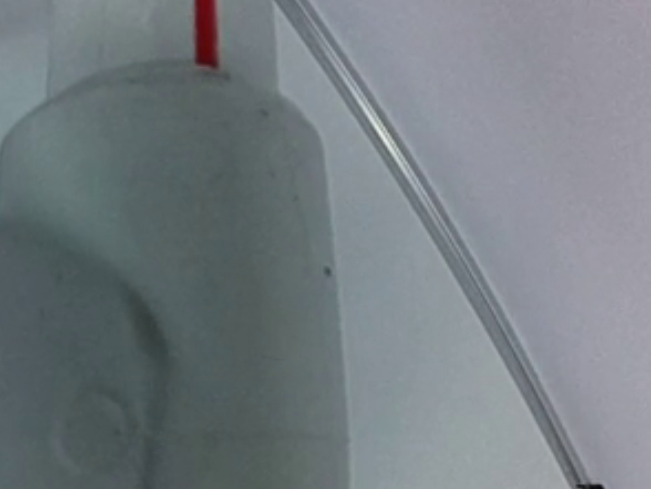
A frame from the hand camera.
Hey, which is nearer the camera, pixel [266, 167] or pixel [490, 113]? Pixel [266, 167]
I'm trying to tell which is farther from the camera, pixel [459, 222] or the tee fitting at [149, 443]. Pixel [459, 222]
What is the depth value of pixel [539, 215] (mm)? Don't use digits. Six hundred thirty millimetres
